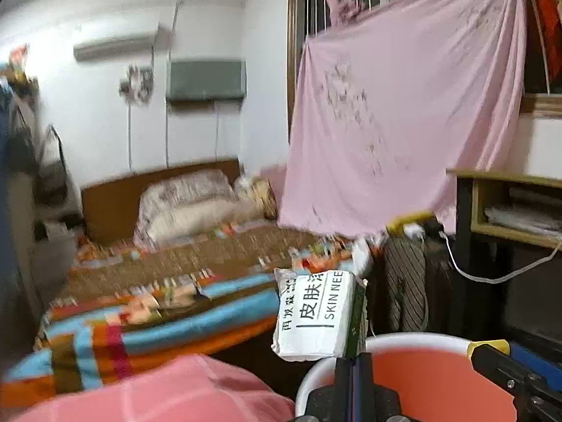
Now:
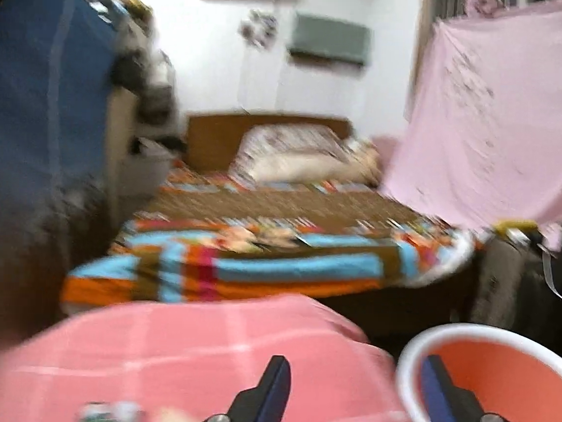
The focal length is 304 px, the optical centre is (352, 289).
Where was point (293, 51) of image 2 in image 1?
[172, 101]
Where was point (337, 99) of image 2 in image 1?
[222, 139]
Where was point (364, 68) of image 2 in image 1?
[244, 102]
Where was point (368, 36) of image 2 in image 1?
[244, 68]
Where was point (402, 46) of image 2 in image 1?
[275, 72]
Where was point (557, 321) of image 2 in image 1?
[481, 301]
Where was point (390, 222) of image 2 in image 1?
[290, 251]
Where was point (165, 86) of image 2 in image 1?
[57, 162]
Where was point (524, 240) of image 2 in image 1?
[420, 232]
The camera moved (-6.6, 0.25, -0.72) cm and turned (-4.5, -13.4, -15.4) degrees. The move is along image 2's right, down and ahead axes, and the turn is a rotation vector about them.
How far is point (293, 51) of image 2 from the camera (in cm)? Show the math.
Same point in image 1: (172, 101)
Lens distortion: too large to triangulate
Depth by eye ≈ 187.0 cm
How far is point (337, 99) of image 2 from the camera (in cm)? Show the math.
Same point in image 1: (222, 139)
Lens distortion: too large to triangulate
Depth by eye ≈ 222.2 cm
